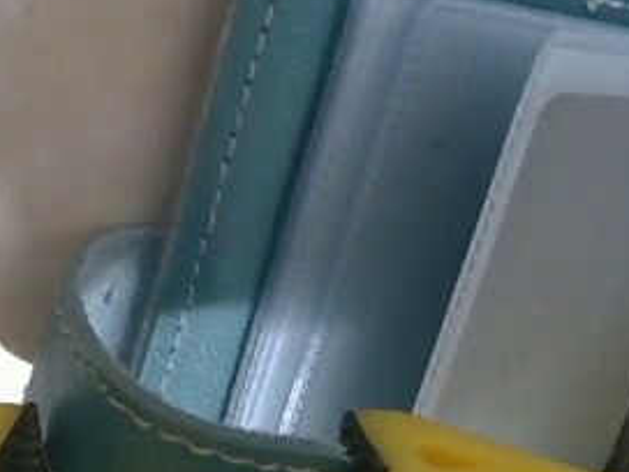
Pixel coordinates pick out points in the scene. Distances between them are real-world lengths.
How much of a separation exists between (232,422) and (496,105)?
46mm

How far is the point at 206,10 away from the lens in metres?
0.097

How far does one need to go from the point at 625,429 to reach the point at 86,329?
0.275 ft

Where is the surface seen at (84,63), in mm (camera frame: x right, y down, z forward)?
(-24, -18, 93)

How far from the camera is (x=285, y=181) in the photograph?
3.85 inches

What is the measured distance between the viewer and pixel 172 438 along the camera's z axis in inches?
3.06

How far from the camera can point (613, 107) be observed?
10.0cm

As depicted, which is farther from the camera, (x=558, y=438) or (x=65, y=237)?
(x=558, y=438)

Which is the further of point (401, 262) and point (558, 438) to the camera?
point (558, 438)

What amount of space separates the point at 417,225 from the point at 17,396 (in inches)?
2.01

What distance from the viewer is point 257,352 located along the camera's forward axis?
10.4 centimetres

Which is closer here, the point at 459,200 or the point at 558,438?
the point at 459,200

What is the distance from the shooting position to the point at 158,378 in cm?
10.3

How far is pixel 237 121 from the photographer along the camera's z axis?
0.095 meters

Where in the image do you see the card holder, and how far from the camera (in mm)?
(269,68), 93 mm

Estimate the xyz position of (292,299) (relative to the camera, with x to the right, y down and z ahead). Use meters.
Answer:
(-0.003, 0.007, 0.102)

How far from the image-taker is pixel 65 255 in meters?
0.103
